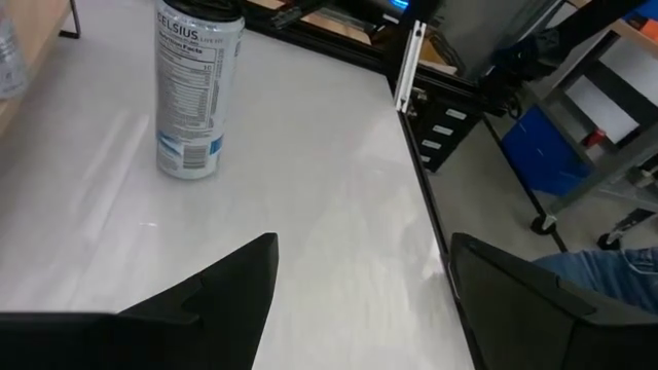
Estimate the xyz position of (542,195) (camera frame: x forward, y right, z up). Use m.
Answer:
(2.116, 1.347, -0.046)

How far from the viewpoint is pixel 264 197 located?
1.070 ft

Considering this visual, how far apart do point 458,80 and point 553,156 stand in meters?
1.777

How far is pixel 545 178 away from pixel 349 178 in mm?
2155

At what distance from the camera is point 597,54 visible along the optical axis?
7.681 feet

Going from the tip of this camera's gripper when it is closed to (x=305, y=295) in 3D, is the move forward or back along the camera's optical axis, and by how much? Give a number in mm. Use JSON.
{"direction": "forward", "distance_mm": 165}

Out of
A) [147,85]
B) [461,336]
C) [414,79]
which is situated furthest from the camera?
[414,79]

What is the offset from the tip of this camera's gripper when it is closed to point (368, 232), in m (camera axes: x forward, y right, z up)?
(0.236, 0.028, -0.027)

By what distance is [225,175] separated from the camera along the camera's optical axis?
327 millimetres

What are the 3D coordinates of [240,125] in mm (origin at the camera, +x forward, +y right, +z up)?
(380, -105, 72)

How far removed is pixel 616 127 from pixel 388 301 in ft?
8.960

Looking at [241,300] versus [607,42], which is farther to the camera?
[607,42]

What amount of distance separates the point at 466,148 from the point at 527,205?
20.14 inches

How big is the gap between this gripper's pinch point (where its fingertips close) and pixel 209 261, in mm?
192

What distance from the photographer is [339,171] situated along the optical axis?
0.392 metres

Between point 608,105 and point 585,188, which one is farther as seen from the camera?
point 608,105

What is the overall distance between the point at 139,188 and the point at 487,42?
3.257m

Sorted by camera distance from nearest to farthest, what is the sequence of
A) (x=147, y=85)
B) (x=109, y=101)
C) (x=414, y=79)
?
(x=109, y=101), (x=147, y=85), (x=414, y=79)

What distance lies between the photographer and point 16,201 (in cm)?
24.0

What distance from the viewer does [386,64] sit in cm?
60.0

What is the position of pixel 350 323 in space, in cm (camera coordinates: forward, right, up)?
(27.2, 1.5, -11.0)

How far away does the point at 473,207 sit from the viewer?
179.5 centimetres

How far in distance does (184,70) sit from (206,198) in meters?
0.120

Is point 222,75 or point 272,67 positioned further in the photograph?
point 272,67

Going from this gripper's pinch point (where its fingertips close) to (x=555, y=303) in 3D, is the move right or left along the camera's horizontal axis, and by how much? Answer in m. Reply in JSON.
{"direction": "right", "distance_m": 0.032}

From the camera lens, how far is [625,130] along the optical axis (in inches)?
85.73

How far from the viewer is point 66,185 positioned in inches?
10.28
